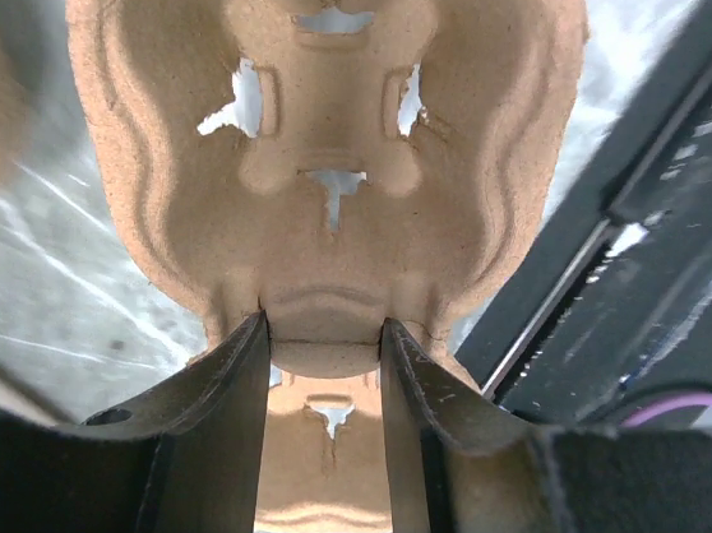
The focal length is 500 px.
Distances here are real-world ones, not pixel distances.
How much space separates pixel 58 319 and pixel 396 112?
201mm

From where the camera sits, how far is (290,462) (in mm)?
204

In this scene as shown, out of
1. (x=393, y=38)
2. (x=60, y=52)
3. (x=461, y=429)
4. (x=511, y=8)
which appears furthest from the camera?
(x=60, y=52)

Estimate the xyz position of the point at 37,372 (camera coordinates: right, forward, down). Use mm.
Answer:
(-166, 255, 55)

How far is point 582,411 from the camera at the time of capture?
11.65 inches

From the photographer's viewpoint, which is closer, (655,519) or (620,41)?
(655,519)

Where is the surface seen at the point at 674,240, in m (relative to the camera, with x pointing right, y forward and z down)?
(0.164, 0.257, -0.013)

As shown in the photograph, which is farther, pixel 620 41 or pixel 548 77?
pixel 620 41

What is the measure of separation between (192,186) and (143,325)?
15.0cm

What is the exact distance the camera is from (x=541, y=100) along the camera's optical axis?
104mm

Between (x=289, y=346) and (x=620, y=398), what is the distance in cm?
23.7

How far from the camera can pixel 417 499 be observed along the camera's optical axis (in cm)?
7.3

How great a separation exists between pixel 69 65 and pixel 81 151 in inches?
1.37

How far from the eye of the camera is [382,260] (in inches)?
5.60

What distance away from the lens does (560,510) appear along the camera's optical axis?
3.3 cm

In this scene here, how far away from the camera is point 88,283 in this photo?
23.8 centimetres

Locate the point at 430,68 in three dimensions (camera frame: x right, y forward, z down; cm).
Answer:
(2.0, 13.2, -5.2)

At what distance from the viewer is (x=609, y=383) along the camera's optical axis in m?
0.289

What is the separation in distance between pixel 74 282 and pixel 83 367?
4.9 centimetres

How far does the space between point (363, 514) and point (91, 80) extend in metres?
0.175

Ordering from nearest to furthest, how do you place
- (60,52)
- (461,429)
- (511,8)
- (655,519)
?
(655,519) → (461,429) → (511,8) → (60,52)

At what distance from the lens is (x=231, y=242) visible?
0.459ft

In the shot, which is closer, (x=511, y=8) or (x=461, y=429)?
(x=461, y=429)
